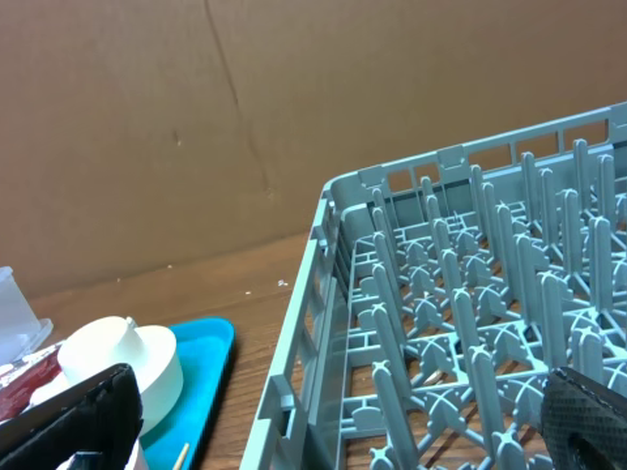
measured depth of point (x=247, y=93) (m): 0.577
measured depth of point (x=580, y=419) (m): 0.078
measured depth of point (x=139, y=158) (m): 0.637
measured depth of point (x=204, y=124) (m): 0.603
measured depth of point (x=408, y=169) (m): 0.492
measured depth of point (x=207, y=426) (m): 0.361
